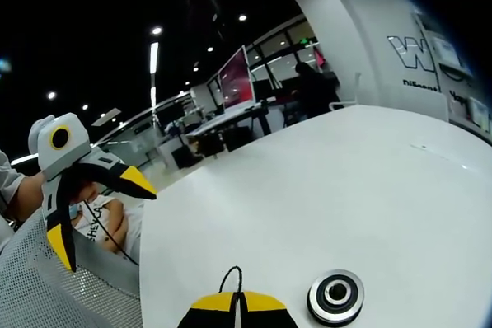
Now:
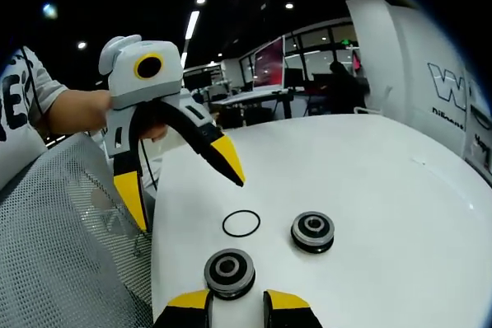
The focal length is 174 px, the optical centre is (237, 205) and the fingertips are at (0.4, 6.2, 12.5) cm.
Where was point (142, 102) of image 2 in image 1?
[65, 169]
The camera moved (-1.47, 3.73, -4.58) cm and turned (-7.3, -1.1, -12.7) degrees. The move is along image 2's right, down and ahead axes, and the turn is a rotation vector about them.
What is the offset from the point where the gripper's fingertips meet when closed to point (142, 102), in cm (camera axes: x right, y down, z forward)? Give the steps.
Same point in image 1: (65, 169)
Lens distortion: too large to triangulate
Estimated depth ≈ 13.7 cm
Right of the camera ≈ -9.7 cm
Down from the camera ≈ -10.6 cm
Offset = (right, down, depth) - fingertips = (-9.7, -10.6, 13.7) - (0.4, 6.2, 12.5) = (-10.1, -16.8, 1.2) cm
If I closed now, would that point be between the fingertips? no
